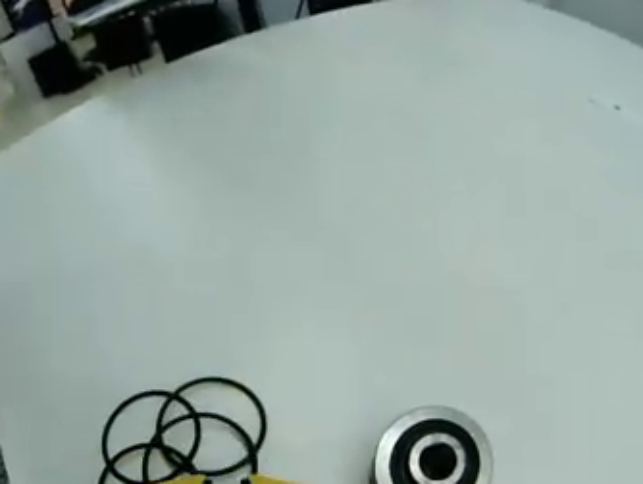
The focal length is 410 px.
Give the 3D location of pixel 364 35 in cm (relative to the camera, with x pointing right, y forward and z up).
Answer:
(7.2, 50.6, 28.0)

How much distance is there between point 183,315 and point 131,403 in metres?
0.051

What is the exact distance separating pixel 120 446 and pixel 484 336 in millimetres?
163

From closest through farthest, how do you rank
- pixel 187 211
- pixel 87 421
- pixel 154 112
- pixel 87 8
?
pixel 87 421
pixel 187 211
pixel 154 112
pixel 87 8

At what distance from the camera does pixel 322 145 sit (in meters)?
0.291

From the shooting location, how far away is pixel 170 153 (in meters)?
0.305

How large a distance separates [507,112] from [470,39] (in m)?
0.244

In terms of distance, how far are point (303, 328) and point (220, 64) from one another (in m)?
0.403

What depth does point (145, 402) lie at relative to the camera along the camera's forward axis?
0.151m

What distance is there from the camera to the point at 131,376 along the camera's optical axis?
160 mm

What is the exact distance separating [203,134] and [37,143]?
0.745ft

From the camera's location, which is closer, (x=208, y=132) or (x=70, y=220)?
(x=70, y=220)

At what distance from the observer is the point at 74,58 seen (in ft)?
8.999

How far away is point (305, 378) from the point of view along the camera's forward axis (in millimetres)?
159

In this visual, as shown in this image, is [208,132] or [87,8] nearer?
[208,132]

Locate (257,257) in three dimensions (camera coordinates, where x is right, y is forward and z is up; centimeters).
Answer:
(-3.4, 21.1, -0.8)

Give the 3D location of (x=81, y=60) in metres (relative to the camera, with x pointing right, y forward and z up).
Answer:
(-1.993, 2.880, 1.676)

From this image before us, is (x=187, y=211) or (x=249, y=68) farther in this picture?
(x=249, y=68)

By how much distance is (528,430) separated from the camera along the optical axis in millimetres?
135

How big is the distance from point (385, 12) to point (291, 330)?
0.634 meters

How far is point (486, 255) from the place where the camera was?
0.668 feet

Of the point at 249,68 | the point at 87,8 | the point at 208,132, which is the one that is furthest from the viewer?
the point at 87,8

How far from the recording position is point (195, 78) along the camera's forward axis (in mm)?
438
